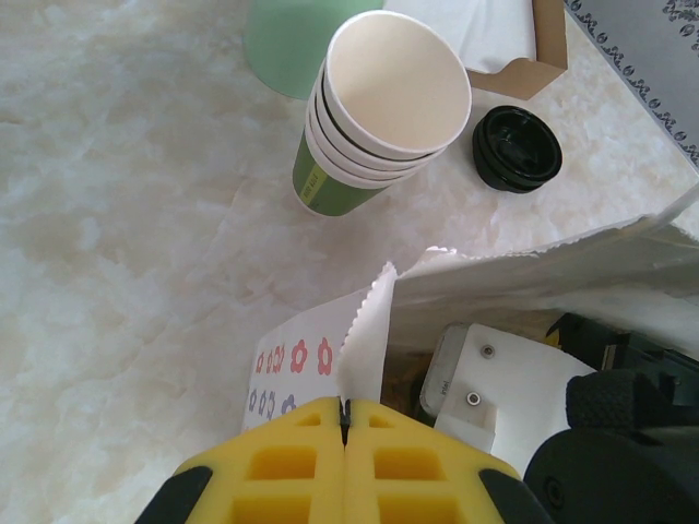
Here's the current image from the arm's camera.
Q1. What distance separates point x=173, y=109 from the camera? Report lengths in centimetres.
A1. Around 35.6 centimetres.

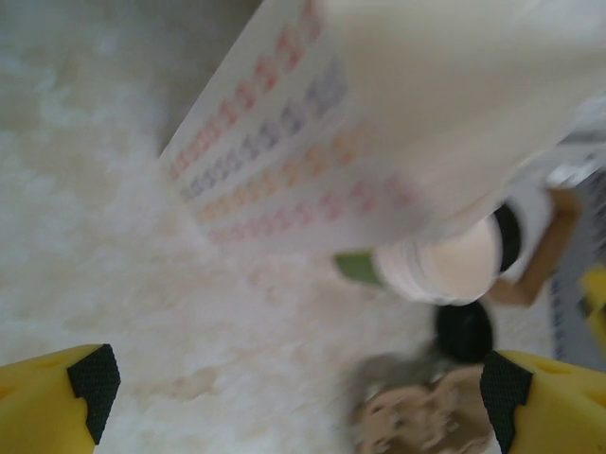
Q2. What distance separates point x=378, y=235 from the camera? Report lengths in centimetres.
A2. Around 16.1 centimetres.

